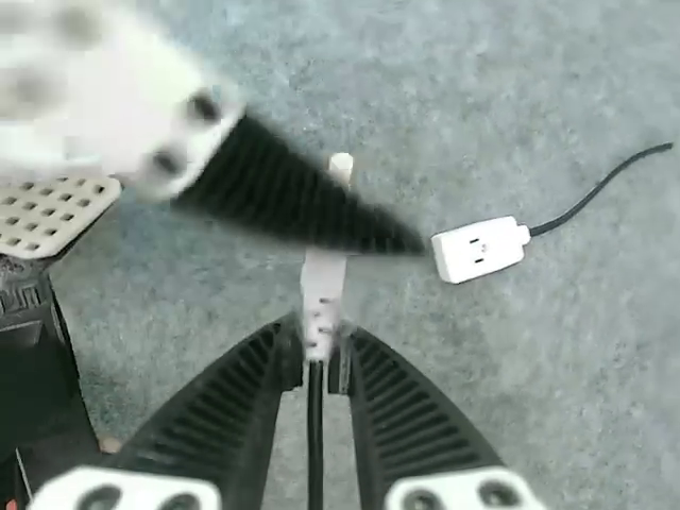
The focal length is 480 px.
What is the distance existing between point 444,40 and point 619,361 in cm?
24.2

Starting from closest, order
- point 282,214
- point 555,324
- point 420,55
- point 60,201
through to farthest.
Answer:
point 282,214, point 60,201, point 420,55, point 555,324

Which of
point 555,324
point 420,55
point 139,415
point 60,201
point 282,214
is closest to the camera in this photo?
point 282,214

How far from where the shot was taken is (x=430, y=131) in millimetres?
293

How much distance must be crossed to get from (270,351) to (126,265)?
0.593 feet

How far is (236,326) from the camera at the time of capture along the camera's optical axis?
0.903ft

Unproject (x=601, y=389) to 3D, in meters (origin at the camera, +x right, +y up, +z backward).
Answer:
(0.171, -0.091, -0.326)

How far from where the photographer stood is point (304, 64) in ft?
0.90

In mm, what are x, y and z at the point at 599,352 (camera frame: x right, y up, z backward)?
(168, -66, -325)

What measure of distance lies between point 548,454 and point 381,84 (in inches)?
10.30

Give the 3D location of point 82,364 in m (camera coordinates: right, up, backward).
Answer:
(-0.145, -0.059, -0.260)

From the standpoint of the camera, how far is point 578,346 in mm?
321

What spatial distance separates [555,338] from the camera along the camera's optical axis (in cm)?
31.7

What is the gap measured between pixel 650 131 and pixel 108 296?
35.7 centimetres

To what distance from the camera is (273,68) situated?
27.2 centimetres

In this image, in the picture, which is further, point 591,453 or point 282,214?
point 591,453

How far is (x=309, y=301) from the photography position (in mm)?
123

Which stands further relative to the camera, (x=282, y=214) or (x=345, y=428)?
(x=345, y=428)

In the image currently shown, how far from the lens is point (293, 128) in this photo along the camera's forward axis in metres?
0.28

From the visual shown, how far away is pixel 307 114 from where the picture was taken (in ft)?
0.91

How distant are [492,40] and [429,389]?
263 mm

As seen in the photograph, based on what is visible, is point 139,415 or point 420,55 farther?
point 420,55

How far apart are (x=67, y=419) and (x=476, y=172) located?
27.3 centimetres
